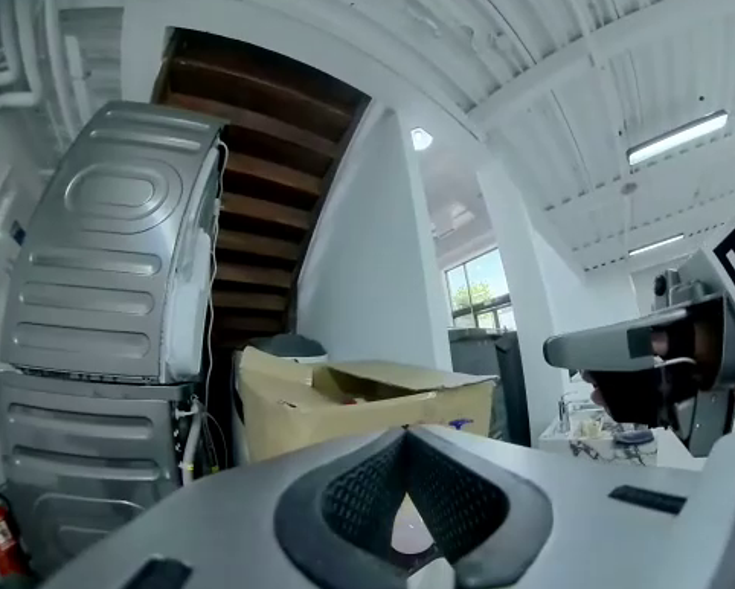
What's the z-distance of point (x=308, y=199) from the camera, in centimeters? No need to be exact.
approximately 167 centimeters

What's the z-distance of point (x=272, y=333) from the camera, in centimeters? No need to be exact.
approximately 219 centimeters

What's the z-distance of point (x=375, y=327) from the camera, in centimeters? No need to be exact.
approximately 114 centimeters

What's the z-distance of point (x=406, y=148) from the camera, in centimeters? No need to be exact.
approximately 115 centimeters

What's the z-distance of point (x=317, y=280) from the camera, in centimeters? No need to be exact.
approximately 192 centimeters

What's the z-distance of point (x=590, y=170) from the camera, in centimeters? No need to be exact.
approximately 167 centimeters

